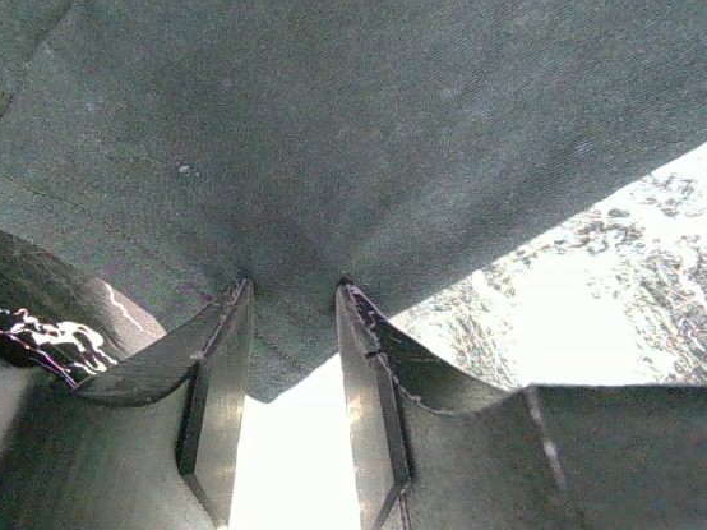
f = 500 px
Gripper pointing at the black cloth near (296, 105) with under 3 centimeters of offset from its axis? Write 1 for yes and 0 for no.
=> 0
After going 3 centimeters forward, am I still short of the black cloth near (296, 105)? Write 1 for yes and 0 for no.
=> 0
